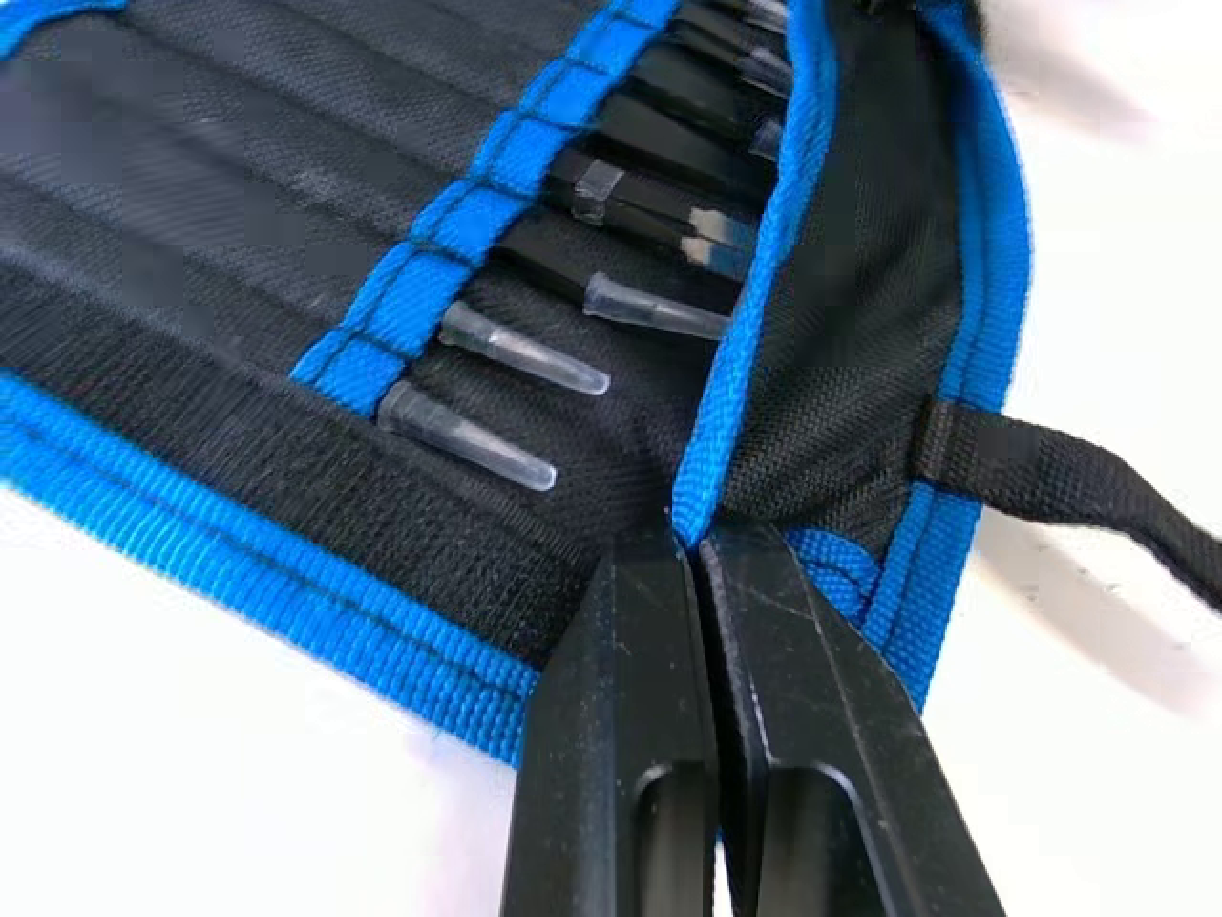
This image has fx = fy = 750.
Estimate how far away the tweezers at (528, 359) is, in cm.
10.3
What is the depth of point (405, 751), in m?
0.094
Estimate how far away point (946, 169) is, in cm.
13.9
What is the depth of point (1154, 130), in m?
0.184
